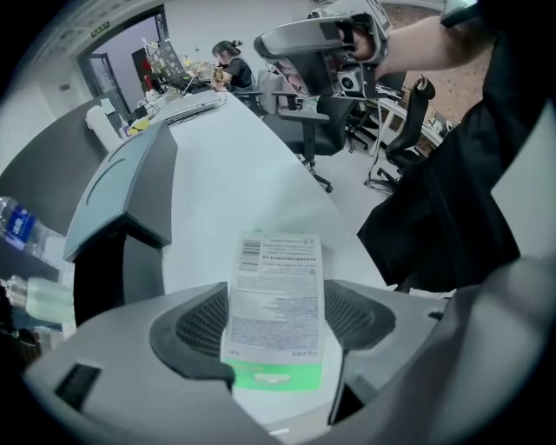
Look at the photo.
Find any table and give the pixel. <235, 175>
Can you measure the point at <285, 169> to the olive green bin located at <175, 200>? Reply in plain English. I don't see an olive green bin.
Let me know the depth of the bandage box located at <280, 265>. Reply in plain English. About 0.099 m.
